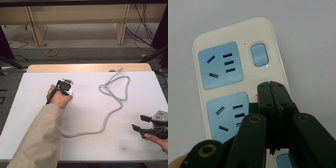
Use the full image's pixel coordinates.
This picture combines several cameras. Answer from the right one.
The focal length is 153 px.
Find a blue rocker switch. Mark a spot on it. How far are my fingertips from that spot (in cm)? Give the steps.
Where the fingertips would meet: at (270, 94), depth ≈ 11.4 cm
Blue rocker switch: at (260, 54), depth ≈ 12.0 cm
Ahead = object depth - fingertip depth = 12.0 - 11.4 = 0.6 cm
Right of the fingertips ≈ -0.7 cm
Down from the fingertips ≈ -3.0 cm
Straight-line distance = sqrt(ahead^2 + right^2 + down^2) = sqrt(0.6^2 + (-0.7)^2 + (-3.0)^2) = 3.1 cm
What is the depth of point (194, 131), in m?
0.148
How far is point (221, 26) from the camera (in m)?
0.161
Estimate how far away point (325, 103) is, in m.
0.134
